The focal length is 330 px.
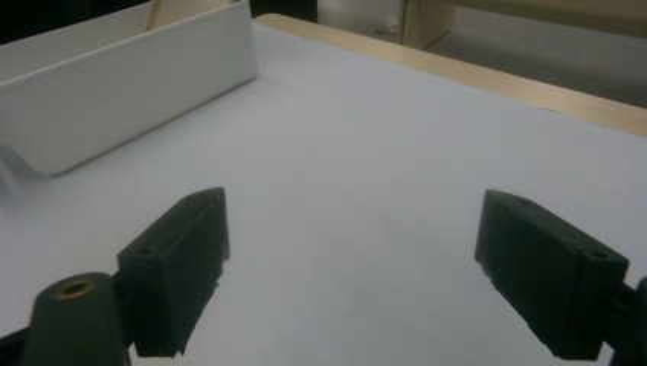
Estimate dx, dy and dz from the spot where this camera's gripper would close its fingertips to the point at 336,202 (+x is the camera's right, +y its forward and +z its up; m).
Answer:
(0.002, 0.158, -0.010)

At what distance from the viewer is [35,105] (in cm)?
27.6

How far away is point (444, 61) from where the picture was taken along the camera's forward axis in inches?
18.53

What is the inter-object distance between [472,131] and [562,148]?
7.6cm

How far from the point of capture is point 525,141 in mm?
304

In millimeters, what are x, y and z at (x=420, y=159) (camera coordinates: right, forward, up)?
(87, 298, 21)

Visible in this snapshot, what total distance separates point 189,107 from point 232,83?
61 millimetres

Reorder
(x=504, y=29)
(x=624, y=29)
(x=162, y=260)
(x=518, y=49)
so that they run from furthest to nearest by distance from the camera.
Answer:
1. (x=504, y=29)
2. (x=518, y=49)
3. (x=624, y=29)
4. (x=162, y=260)

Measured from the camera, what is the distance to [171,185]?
0.30 meters

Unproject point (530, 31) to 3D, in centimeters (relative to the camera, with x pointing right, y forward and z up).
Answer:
(128.8, 204.8, 94.1)

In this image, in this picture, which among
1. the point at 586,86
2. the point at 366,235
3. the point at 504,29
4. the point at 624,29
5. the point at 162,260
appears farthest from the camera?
the point at 504,29

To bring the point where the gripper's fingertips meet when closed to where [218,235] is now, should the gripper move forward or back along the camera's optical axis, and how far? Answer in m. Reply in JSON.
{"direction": "back", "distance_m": 0.023}

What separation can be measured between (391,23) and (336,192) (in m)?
2.30

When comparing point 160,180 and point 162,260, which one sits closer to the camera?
point 162,260

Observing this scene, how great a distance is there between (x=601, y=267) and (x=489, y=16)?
2.72 metres

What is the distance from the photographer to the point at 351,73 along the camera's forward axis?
420 millimetres

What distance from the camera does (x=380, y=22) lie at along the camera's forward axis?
2.28 m

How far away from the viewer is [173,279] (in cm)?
6.7

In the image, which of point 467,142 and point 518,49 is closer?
point 467,142

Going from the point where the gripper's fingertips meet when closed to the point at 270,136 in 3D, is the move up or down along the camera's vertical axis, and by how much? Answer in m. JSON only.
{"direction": "up", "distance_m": 0.053}

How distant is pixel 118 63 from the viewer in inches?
11.98

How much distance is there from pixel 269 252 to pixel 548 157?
25.0cm

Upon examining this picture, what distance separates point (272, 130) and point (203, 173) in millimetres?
83

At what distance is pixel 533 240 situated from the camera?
0.246 ft

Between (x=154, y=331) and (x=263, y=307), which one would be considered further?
(x=263, y=307)

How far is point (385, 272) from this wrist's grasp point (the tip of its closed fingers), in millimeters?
127

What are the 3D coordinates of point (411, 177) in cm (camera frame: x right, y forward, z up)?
(7.5, 28.2, 0.4)
